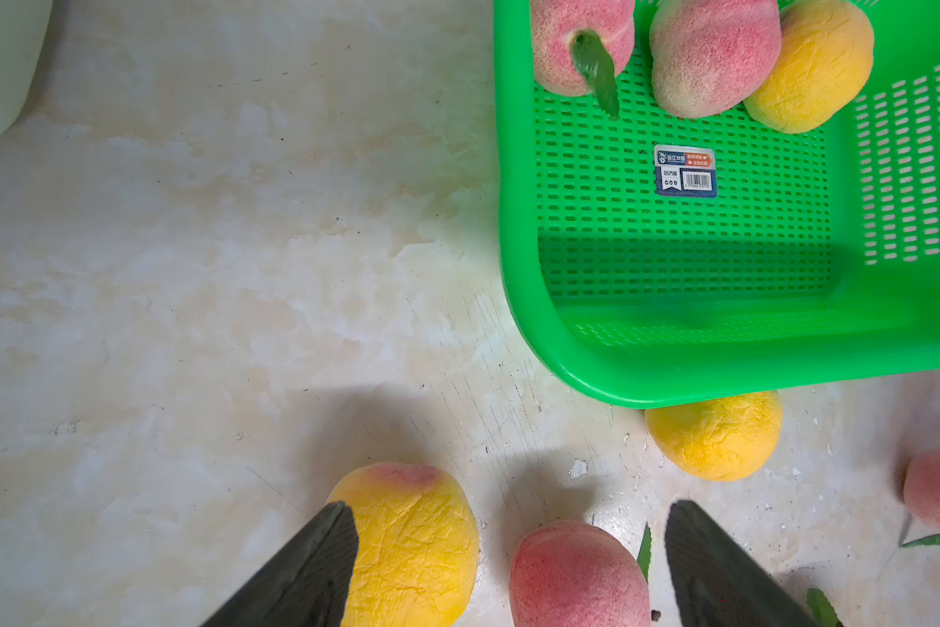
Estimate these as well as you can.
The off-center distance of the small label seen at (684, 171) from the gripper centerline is 13 cm right.
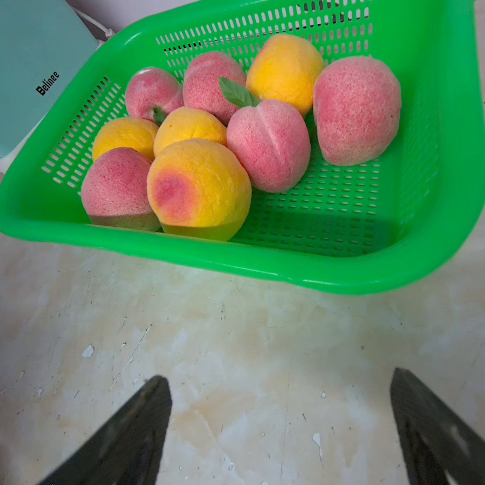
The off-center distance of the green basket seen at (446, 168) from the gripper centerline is 8 cm right.
